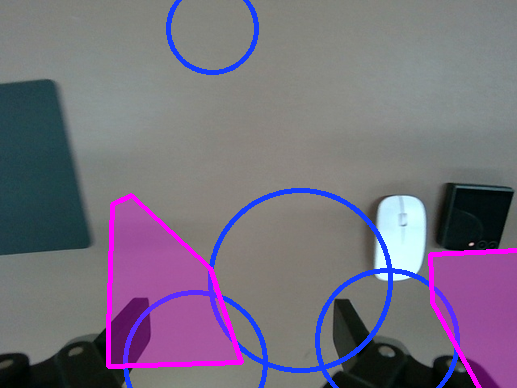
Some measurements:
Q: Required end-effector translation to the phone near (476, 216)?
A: 27.5 centimetres right, then 2.0 centimetres up, then 22.0 centimetres forward
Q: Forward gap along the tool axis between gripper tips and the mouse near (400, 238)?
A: approx. 21.1 centimetres
